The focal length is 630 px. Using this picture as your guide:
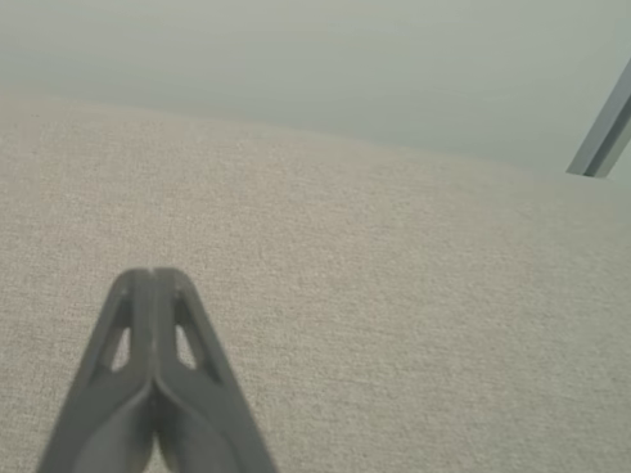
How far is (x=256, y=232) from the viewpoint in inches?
14.53

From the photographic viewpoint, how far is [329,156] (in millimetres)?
500

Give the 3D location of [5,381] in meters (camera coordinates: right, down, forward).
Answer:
(-0.123, 0.059, 0.234)

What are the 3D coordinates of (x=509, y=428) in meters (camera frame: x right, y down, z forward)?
(0.083, 0.085, 0.302)

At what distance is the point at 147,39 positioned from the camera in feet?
2.513

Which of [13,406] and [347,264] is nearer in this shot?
[13,406]

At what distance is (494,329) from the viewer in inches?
13.97

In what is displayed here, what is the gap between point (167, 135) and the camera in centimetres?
46.1

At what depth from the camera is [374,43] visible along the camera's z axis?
0.824 m

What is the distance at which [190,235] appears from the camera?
1.144 ft

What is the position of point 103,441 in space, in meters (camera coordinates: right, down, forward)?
(-0.023, 0.023, 0.067)

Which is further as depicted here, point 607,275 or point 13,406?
point 607,275

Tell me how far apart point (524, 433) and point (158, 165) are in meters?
0.259

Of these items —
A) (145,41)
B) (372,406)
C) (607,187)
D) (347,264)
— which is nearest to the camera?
(372,406)

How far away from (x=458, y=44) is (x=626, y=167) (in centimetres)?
32.4

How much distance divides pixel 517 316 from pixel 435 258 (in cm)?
5.5

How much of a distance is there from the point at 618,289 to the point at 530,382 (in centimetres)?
13.1

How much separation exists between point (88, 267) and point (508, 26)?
69.9 cm

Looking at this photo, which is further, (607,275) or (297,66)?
(297,66)

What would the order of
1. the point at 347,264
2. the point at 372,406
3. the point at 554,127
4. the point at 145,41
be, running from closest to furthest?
the point at 372,406 < the point at 347,264 < the point at 145,41 < the point at 554,127

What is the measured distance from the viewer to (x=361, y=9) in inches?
31.45

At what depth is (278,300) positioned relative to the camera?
1.061 ft

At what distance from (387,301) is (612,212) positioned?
0.275m
